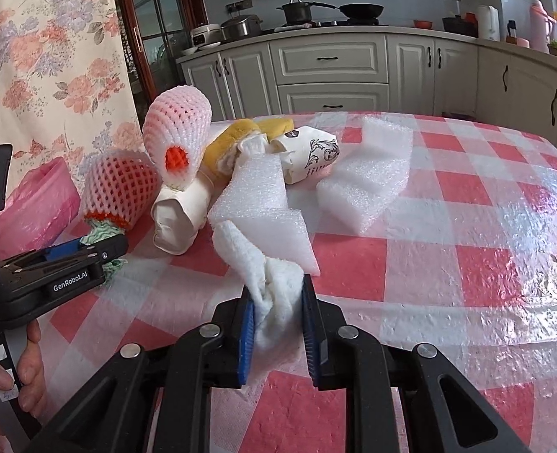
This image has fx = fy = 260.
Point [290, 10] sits 132.6 cm from the camera.
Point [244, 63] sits 150.6 cm from the camera.
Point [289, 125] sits 32.6 cm from the camera.
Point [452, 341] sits 11.7 cm from the camera.
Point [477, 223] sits 17.8 cm from the camera.
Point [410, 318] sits 13.7 cm from the camera.
